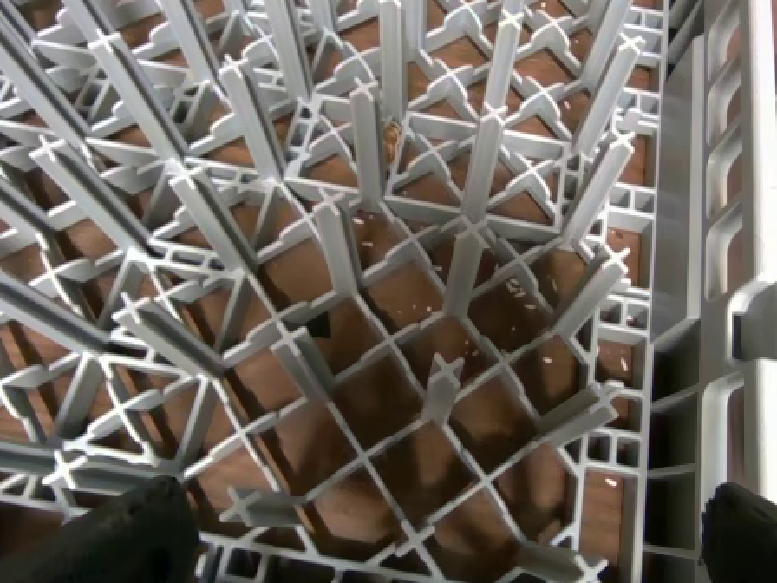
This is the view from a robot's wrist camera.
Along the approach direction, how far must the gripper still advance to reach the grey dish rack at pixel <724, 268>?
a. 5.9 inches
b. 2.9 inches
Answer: a
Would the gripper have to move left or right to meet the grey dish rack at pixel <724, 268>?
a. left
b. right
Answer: b
